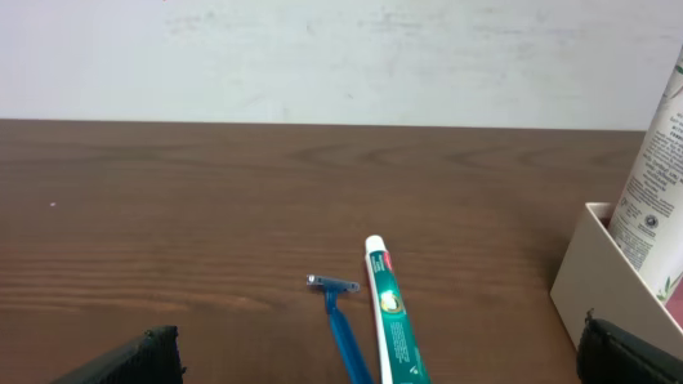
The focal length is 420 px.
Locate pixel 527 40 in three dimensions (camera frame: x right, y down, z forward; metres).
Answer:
(0.250, -0.203, 0.544)

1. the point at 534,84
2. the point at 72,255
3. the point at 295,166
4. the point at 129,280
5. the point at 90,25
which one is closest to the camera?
the point at 129,280

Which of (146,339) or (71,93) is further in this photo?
(71,93)

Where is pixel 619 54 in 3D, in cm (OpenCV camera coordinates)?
(38.7, -19.1, 55.4)

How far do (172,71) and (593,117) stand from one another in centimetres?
60.6

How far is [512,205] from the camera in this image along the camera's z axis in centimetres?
44.4

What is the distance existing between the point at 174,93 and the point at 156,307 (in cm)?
35.5

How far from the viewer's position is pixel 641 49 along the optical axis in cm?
55.0

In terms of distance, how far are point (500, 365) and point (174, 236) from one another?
0.296 metres

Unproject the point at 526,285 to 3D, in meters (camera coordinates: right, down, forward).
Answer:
(0.156, 0.079, 0.342)

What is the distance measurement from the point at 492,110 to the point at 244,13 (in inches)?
14.28

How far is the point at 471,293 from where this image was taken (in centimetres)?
33.4

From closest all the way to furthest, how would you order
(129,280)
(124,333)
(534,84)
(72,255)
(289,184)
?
(124,333)
(129,280)
(72,255)
(289,184)
(534,84)

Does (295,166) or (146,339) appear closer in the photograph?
(146,339)

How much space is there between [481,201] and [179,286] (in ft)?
1.009

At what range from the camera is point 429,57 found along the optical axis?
0.558m

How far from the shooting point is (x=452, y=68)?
0.566 metres

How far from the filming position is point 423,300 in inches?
12.90

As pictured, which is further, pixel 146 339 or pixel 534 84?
pixel 534 84

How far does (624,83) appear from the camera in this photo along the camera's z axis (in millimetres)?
575

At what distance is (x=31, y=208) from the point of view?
42.9 centimetres

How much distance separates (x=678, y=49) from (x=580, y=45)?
144 mm

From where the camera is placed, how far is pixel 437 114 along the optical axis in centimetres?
60.2
